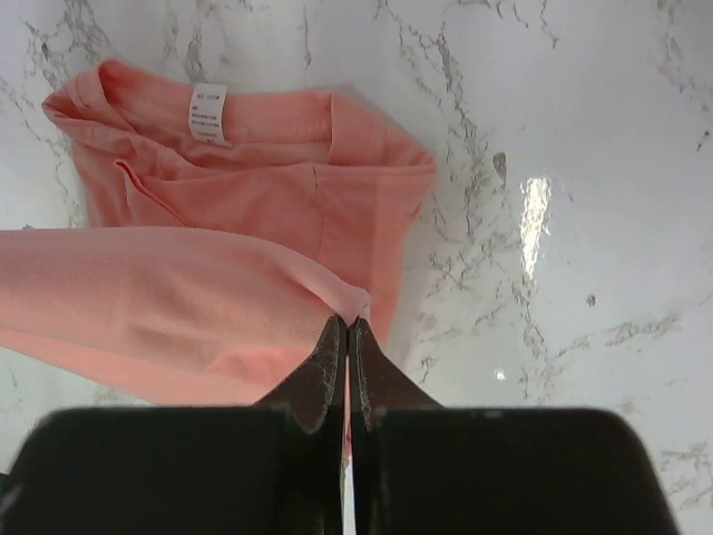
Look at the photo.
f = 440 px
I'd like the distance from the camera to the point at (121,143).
0.270 m
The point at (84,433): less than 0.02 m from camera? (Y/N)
N
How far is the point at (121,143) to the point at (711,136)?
0.323 m
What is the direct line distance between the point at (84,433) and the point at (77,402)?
0.463 m
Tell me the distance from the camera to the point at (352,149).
0.240 m
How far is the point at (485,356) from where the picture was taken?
0.279 m
